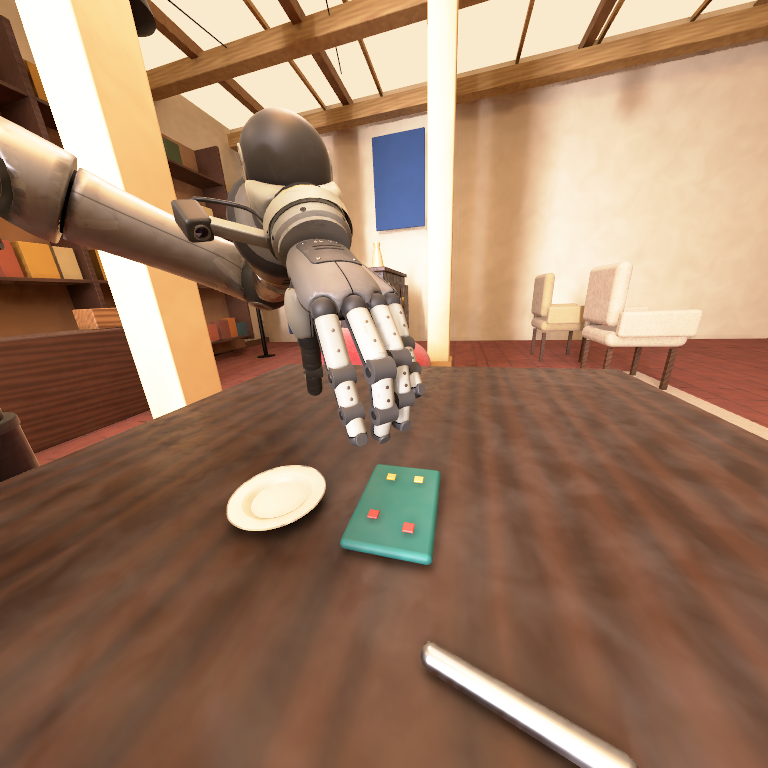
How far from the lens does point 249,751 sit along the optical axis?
0.133 metres

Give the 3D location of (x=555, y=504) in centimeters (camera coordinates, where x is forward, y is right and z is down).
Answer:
(27.6, 17.3, 12.2)

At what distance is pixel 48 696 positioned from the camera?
156 mm

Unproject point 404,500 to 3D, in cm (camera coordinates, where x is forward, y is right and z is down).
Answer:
(27.8, 2.1, 11.8)

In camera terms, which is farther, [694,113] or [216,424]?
[694,113]

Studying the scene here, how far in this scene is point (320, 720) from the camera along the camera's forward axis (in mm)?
142

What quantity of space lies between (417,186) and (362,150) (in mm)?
1322

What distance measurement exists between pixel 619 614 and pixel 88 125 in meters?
2.416

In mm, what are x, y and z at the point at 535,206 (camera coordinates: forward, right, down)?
(4783, 2648, -3102)

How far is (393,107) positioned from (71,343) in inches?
221.71

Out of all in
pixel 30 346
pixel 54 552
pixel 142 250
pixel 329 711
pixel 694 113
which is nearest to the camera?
pixel 329 711

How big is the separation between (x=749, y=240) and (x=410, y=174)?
547.1 centimetres

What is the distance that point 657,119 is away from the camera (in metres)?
4.101

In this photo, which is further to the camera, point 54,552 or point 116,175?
point 116,175

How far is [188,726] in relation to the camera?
0.142m

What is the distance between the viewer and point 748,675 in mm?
150

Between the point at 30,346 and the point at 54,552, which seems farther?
the point at 30,346

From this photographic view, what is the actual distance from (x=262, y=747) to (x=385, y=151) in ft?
21.340

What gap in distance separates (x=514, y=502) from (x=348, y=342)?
2.065 m

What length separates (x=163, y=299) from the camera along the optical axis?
1606 millimetres

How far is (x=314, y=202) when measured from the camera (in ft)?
0.605

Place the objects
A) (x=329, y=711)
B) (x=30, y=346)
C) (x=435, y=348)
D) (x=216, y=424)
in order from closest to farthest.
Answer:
(x=329, y=711)
(x=216, y=424)
(x=30, y=346)
(x=435, y=348)

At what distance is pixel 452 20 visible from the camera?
2571mm
